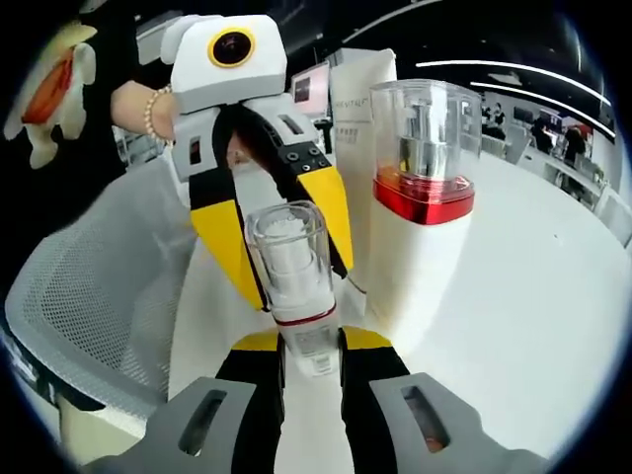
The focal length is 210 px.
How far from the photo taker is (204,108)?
0.11 meters

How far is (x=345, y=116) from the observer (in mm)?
107

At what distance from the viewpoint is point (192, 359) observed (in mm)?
143

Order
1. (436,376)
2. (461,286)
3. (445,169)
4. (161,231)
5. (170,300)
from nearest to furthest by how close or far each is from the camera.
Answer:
1. (445,169)
2. (436,376)
3. (461,286)
4. (170,300)
5. (161,231)

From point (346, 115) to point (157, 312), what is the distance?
311 millimetres

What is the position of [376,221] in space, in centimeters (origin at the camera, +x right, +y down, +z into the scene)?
(2.8, -0.7, 8.8)

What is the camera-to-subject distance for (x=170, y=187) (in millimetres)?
360

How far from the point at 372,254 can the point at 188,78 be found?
0.15 meters

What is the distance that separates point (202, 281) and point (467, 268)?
31.9cm

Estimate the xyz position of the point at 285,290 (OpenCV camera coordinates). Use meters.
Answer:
(-0.010, 0.020, 0.077)

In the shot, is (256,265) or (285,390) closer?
(256,265)

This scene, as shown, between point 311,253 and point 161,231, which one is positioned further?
point 161,231

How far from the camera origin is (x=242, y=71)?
0.313ft

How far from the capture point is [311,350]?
95 mm

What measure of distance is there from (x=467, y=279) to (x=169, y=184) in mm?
529

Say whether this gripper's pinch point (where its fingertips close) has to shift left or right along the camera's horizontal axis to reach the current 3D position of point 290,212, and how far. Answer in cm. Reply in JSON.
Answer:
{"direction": "left", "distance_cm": 2.0}

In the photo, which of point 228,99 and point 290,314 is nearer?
point 290,314

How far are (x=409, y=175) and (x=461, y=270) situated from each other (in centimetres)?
18.9

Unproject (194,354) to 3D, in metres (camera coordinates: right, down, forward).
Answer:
(-0.109, 0.106, 0.149)

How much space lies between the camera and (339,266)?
9.8 cm

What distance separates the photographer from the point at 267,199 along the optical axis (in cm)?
42.9

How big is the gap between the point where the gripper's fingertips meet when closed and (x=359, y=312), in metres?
0.06

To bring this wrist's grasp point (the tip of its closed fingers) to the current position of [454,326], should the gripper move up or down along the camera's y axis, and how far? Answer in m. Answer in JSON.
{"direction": "down", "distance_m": 0.021}

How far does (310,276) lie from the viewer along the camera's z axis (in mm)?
77

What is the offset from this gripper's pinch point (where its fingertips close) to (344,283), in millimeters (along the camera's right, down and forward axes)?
(21, -9, 80)

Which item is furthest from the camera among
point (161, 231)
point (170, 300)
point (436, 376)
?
point (161, 231)

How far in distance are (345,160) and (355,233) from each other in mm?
47
